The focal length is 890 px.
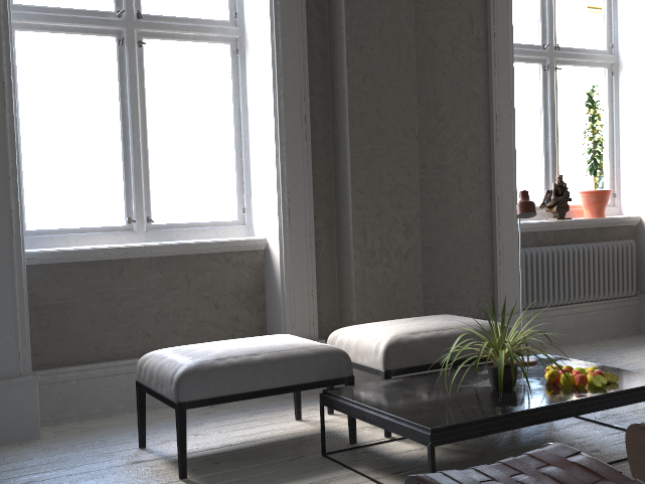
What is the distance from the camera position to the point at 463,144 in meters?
5.63

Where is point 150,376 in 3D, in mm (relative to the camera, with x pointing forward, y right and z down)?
(3953, -748, 589)

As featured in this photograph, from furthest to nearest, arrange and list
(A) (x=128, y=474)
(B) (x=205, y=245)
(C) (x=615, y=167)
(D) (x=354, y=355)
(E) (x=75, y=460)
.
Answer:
(C) (x=615, y=167), (B) (x=205, y=245), (D) (x=354, y=355), (E) (x=75, y=460), (A) (x=128, y=474)

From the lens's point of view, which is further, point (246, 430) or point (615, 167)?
point (615, 167)

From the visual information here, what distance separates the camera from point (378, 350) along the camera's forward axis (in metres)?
4.16

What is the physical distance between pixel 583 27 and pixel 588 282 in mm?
6043

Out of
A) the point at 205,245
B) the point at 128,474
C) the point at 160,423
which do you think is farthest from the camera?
the point at 205,245

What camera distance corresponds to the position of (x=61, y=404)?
15.5ft

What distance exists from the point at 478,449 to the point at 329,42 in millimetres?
2507

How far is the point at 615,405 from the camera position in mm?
3558

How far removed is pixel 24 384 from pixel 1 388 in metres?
0.10

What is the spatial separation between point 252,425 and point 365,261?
3.84 ft

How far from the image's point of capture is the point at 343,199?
201 inches

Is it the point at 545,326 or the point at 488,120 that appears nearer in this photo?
the point at 488,120

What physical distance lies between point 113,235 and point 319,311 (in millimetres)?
1225

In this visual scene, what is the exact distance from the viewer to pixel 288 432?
432cm

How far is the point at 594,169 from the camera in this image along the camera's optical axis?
6.48m

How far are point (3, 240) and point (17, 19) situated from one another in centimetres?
121

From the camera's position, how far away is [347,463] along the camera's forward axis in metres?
3.76

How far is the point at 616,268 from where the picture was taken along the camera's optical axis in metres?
6.44

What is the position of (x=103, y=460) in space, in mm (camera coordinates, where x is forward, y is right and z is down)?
(4008, -964, 964)

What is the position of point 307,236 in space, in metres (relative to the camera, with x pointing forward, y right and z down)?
(5.10, -0.08, -0.03)
